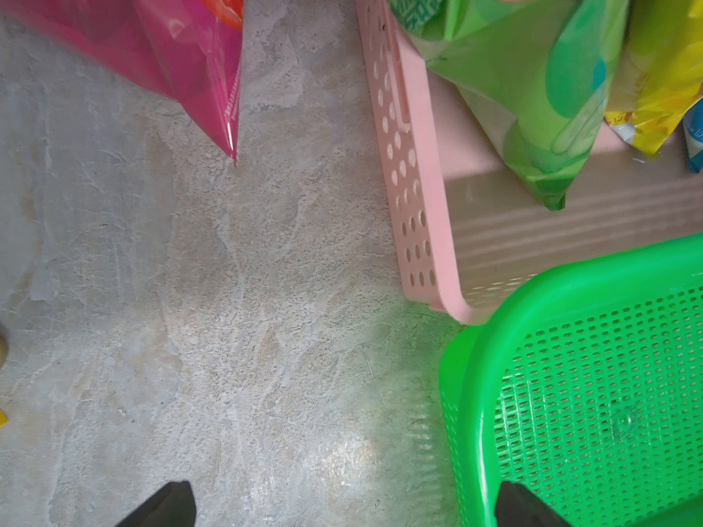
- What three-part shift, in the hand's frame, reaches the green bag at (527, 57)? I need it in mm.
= right 63, up 108, forward 78
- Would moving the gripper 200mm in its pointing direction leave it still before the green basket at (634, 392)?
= No.
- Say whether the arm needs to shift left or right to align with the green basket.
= right
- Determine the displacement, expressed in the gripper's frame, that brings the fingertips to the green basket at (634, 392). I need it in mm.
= right 228, down 88, forward 140
